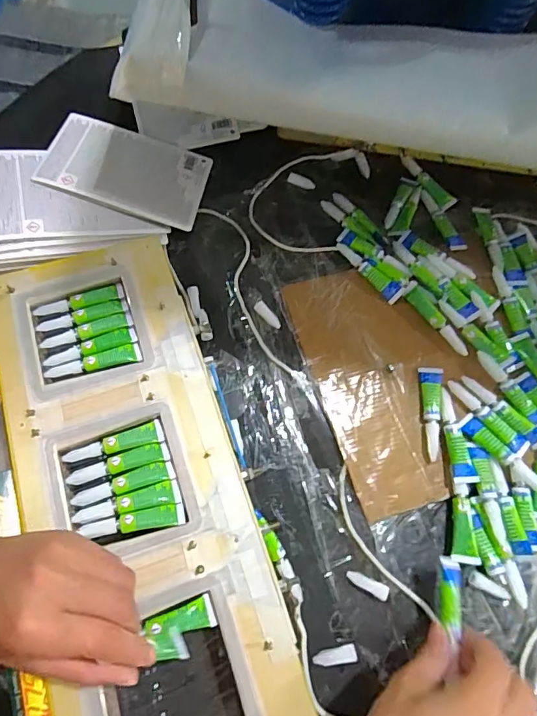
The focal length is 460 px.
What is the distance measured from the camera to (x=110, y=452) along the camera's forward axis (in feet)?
1.204

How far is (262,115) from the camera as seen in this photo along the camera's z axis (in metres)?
0.376

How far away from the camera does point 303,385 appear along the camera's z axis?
0.440 meters

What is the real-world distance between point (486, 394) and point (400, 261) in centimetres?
15.0

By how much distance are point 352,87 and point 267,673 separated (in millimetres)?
431

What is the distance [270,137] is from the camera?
52.9 cm

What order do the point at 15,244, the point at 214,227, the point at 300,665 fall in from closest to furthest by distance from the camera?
the point at 300,665
the point at 15,244
the point at 214,227

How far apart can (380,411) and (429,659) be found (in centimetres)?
18.3

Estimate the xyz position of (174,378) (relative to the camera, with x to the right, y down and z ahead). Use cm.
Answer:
(-8.3, 1.6, 38.8)

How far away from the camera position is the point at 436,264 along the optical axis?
0.481m

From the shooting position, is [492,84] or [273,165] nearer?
[492,84]

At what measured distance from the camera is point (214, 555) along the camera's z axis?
1.157 feet

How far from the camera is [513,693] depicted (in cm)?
31.6

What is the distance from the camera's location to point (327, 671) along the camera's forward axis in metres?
0.378

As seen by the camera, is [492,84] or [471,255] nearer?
[492,84]

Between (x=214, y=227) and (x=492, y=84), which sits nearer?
(x=492, y=84)

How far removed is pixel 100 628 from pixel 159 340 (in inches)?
8.62

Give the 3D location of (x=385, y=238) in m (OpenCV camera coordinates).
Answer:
(0.119, -0.129, 0.494)

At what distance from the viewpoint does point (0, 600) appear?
243 mm

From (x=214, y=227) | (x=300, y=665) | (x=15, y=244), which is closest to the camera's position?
(x=300, y=665)

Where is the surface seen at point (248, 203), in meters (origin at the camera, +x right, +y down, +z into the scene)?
(-0.025, -0.172, 0.494)

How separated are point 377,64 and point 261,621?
42.6cm

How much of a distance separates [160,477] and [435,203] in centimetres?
41.1
